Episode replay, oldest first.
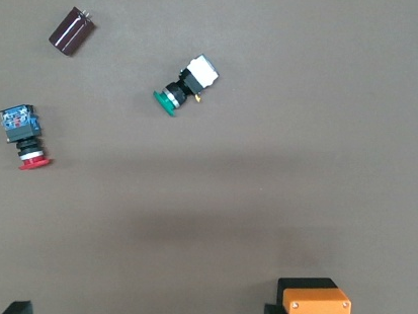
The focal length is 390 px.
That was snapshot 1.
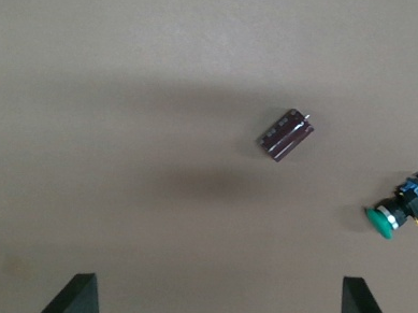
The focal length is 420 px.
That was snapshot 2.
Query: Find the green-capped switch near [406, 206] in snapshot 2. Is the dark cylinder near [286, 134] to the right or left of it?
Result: Left.
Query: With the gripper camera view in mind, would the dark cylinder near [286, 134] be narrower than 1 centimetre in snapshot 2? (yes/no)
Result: No.
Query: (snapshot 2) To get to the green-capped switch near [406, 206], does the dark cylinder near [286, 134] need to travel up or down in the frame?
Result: Down.
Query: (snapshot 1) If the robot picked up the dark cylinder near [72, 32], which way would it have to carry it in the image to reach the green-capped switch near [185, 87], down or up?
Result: Down.
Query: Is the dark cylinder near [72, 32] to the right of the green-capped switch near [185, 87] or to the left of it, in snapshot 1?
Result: Left.
